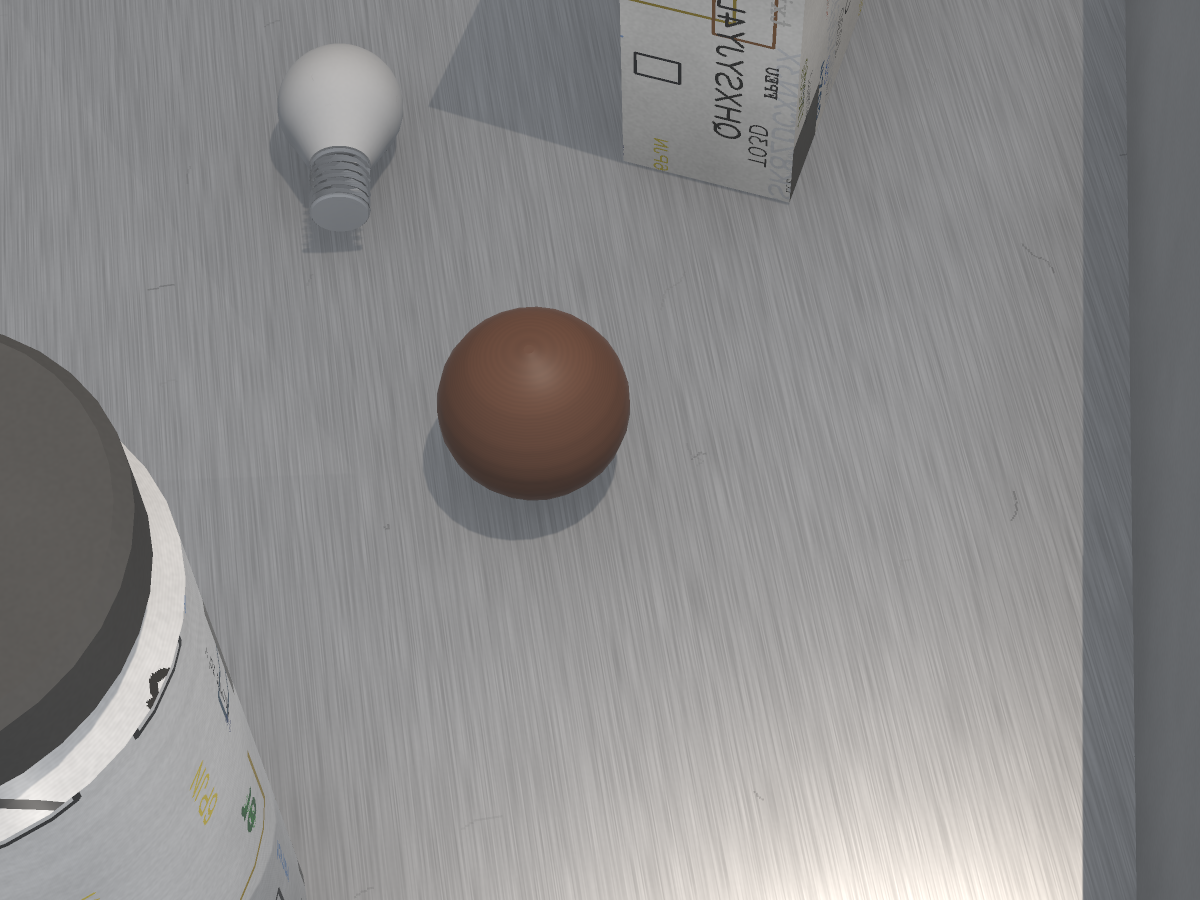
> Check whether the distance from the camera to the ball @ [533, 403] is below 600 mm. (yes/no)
yes
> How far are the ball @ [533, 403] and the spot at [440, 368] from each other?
roughly 47 mm
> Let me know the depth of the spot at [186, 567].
About 280 mm from the camera.
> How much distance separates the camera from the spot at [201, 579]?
Close to 411 mm.
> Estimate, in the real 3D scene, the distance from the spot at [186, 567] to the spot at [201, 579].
Best guess: 133 mm.
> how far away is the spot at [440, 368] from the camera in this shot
434 mm, roughly.
